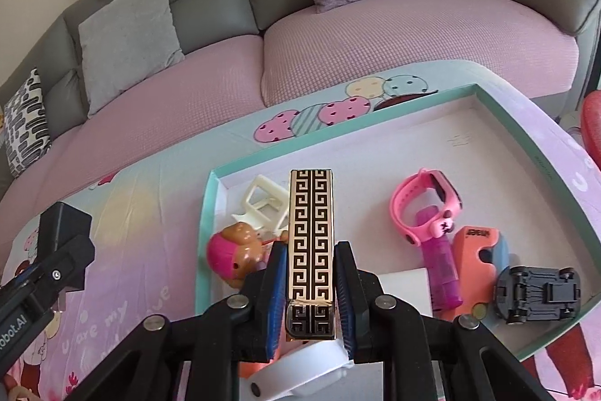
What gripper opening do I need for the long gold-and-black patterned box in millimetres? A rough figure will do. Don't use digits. nineteen millimetres
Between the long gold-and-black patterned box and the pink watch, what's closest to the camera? the long gold-and-black patterned box
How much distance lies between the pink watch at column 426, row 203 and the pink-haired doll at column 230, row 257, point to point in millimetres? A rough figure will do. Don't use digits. one hundred fifty-two millimetres
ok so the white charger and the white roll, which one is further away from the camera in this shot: the white charger
